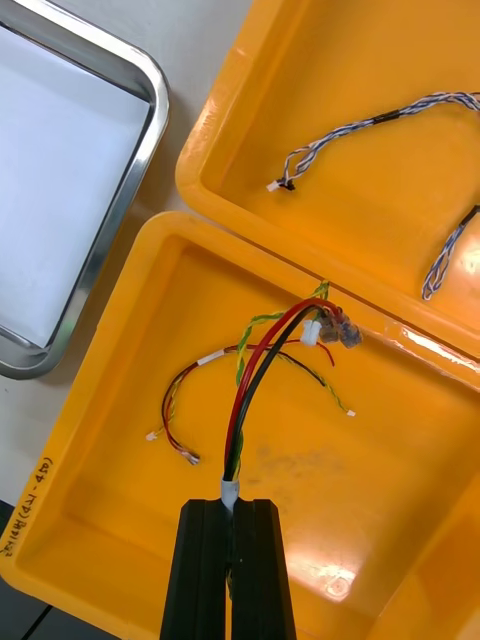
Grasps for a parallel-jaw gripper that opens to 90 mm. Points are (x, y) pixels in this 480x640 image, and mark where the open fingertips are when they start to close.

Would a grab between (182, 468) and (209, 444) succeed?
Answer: Yes

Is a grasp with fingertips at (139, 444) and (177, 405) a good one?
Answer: No

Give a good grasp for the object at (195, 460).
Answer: [[168, 454], [190, 433]]

